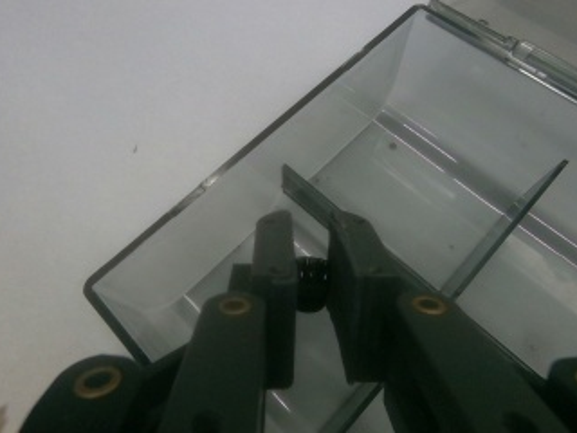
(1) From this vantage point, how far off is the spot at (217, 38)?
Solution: about 7.0 inches
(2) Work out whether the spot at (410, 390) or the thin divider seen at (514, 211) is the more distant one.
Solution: the thin divider seen at (514, 211)
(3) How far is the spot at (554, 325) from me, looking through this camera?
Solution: about 4.9 inches
